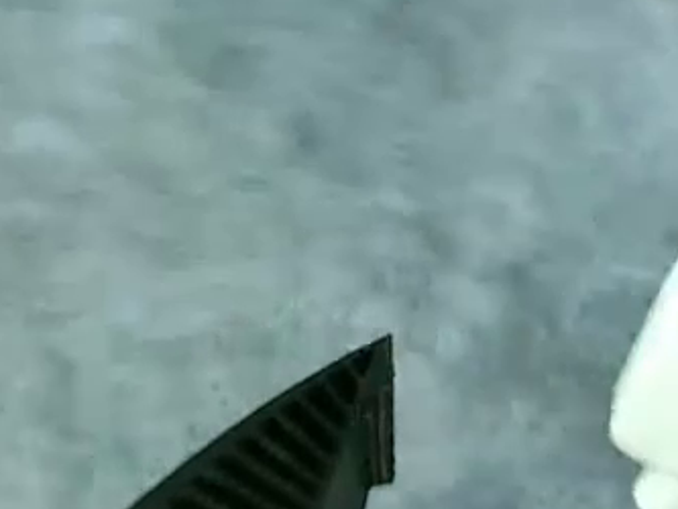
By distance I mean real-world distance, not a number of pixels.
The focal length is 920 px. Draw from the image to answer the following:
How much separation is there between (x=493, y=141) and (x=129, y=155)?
0.05 m

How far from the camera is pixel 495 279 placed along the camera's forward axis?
0.12 metres

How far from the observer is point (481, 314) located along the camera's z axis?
0.13 meters

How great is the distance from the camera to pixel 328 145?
0.414 ft

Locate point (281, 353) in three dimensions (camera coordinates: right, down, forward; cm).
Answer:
(-0.8, 1.5, 13.9)

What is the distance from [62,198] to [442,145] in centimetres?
5.8

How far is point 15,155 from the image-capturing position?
0.14 m

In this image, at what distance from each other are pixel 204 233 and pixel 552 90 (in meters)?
0.05

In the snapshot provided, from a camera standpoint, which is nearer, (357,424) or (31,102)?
(357,424)

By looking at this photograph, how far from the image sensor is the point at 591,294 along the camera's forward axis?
0.401 ft

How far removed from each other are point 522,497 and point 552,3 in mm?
71

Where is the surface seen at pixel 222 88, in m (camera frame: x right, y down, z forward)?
(-0.016, -0.023, 0.128)

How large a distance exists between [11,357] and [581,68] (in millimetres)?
100

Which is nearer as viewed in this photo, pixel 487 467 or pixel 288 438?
pixel 288 438

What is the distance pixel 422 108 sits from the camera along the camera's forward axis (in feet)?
0.40

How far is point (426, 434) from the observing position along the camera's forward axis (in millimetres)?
136

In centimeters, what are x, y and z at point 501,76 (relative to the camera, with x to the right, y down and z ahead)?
(2.1, -2.3, 11.6)

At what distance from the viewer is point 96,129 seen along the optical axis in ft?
0.45

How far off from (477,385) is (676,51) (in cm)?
5.4

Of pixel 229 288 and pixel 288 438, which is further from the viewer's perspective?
pixel 229 288

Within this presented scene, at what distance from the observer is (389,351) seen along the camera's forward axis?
5.05 inches
